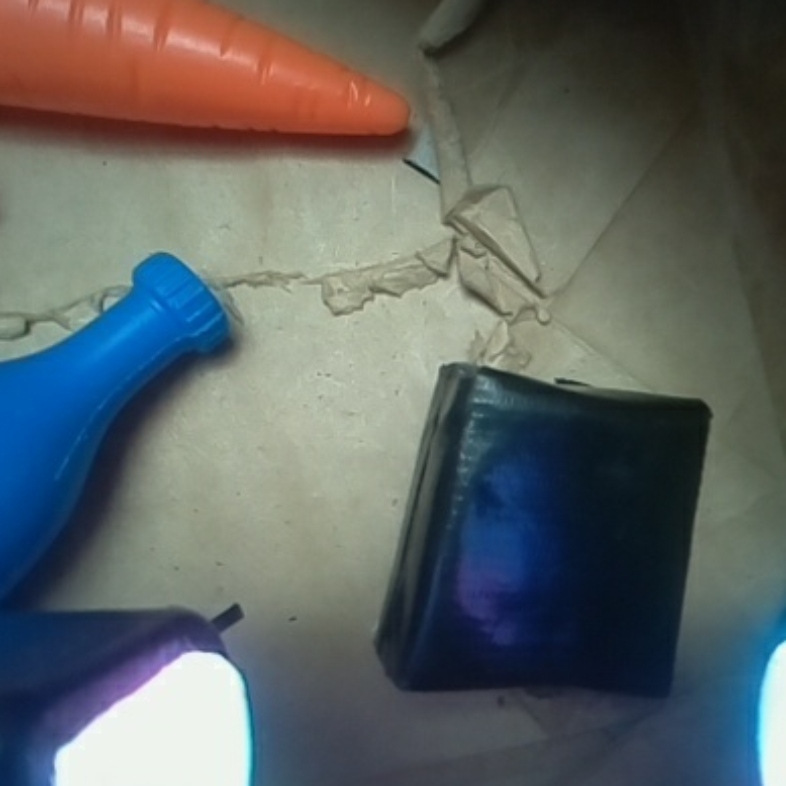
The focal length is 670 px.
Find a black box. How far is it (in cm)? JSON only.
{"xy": [542, 550], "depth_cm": 9.3}
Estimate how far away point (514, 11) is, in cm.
12.0
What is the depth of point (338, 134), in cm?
11.4
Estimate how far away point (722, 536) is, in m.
0.122
